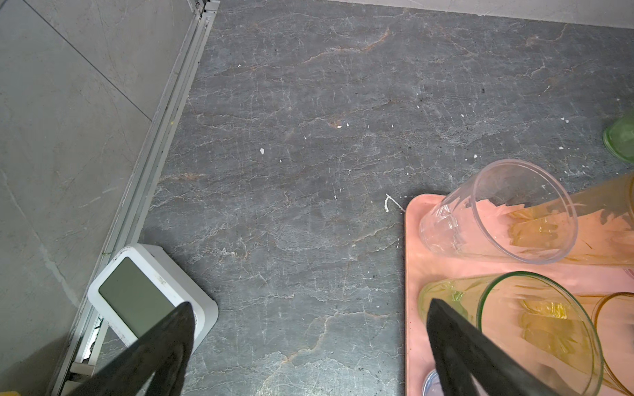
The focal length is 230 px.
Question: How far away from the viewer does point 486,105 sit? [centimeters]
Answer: Roughly 39.2 centimeters from the viewpoint.

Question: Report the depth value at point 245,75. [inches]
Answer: Roughly 15.9 inches from the viewpoint.

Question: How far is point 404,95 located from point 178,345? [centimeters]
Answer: Roughly 42.6 centimeters.

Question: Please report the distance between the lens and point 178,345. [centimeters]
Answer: It's about 8.6 centimeters away.

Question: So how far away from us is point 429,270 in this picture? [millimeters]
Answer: About 320 millimeters from the camera.

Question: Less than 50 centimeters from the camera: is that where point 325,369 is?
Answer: yes

